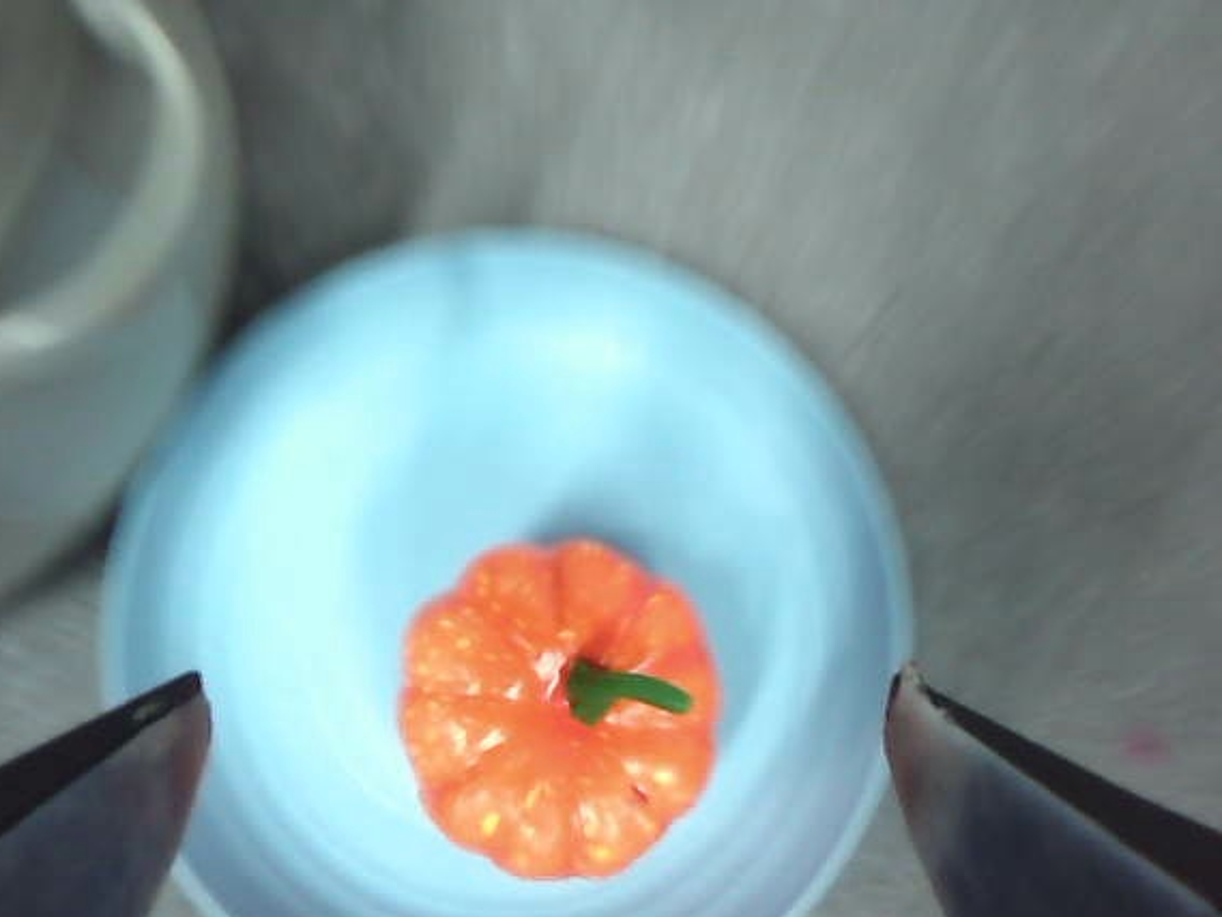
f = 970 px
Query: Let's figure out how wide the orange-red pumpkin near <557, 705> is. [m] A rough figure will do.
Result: ~0.07 m
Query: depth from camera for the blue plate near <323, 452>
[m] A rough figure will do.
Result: ~0.28 m
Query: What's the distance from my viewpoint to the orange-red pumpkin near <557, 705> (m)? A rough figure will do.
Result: ~0.21 m
